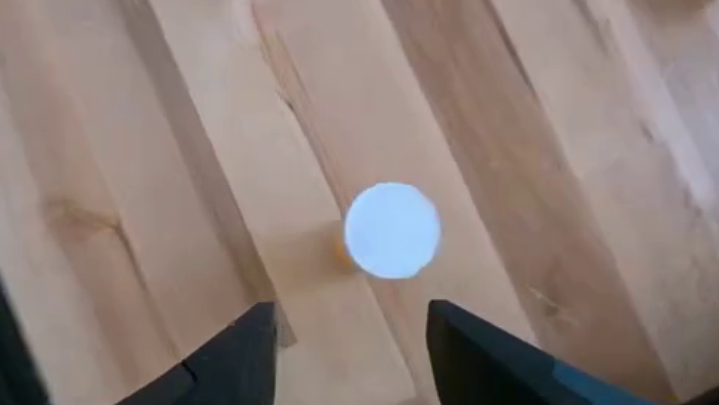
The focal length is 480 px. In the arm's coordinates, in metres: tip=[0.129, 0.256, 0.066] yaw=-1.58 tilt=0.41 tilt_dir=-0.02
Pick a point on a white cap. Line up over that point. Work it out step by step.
White cap: at (391, 217)
Going straight down, the gripper lands at: (339, 294)
Error right in the image ~ 0.011 m
Error up in the image ~ 0.025 m
Image right, in the arm's axes = (cos(yaw), sin(yaw)) = (cos(-1.58), sin(-1.58)) = (-0.009, -1.000)
Image up, in the arm's axes = (-sin(yaw), cos(yaw)) = (1.000, -0.009)
Move = error right * image right + error up * image up = 0.011 * (-0.009, -1.000) + 0.025 * (1.000, -0.009) = (0.025, -0.011) m
Target = tip + move = (0.129, 0.256) + (0.025, -0.011) = (0.154, 0.245) m
Length of the move = sqrt(0.025**2 + (-0.011)**2) = 0.027 m
Lined up to begin with (within 0.02 m)? 0.027 >= 0.02, so no
